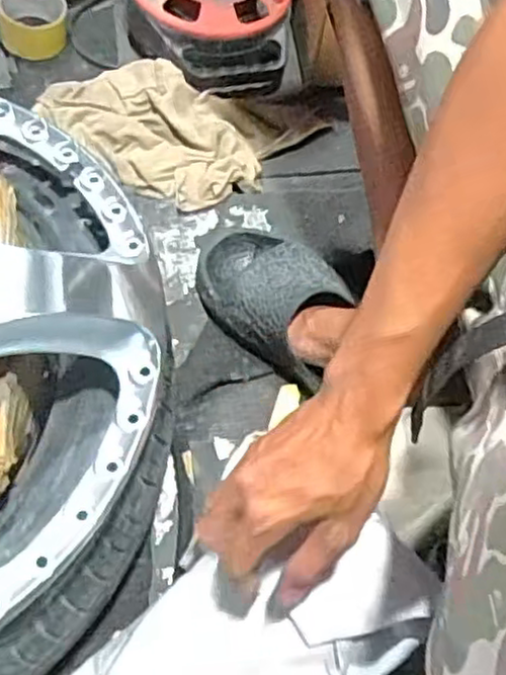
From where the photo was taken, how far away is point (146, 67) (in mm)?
829

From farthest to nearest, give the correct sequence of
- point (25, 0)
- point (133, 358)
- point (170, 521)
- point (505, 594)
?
point (25, 0) > point (170, 521) > point (133, 358) > point (505, 594)

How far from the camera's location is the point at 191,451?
2.162 ft

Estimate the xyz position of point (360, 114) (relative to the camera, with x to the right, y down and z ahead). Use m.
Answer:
(0.087, -0.179, 0.571)

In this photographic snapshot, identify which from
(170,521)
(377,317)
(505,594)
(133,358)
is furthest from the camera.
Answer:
(170,521)

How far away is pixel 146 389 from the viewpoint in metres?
0.460

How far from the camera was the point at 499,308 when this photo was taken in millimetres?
391

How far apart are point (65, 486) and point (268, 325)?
0.254 m

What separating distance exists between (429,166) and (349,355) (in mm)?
120

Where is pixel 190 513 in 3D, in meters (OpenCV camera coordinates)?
(-0.054, 0.152, 0.630)

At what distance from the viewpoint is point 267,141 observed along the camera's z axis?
2.700ft

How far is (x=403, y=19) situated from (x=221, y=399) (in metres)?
0.373

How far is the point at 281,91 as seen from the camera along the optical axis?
2.831 ft

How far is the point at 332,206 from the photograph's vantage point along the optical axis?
0.796 meters

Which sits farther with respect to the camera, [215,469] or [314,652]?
[215,469]

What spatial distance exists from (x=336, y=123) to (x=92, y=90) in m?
0.293

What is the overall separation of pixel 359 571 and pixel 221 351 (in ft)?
0.844

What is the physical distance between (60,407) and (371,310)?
0.780 ft

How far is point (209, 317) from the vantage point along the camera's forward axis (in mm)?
714

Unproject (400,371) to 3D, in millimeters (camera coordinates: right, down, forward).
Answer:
(82, 19, 411)

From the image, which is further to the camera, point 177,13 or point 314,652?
point 177,13

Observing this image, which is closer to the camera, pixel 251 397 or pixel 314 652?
pixel 314 652

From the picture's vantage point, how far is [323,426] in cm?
43.6
